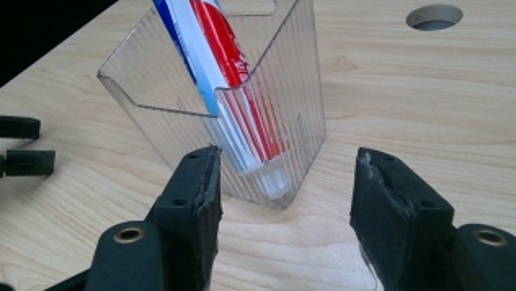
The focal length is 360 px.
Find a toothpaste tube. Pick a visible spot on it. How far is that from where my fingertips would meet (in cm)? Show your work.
Where the fingertips would meet: at (286, 190), depth ≈ 11.2 cm
Toothpaste tube: at (244, 129), depth ≈ 18.2 cm
Forward = object depth - fingertip depth = 18.2 - 11.2 = 7.0 cm
Right of the fingertips ≈ -1.6 cm
Down from the fingertips ≈ -2.6 cm
Distance = sqrt(forward^2 + right^2 + down^2) = sqrt(7.0^2 + (-1.6)^2 + (-2.6)^2) = 7.6 cm
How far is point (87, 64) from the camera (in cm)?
48.9
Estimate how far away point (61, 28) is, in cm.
86.0
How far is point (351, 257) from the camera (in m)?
0.203
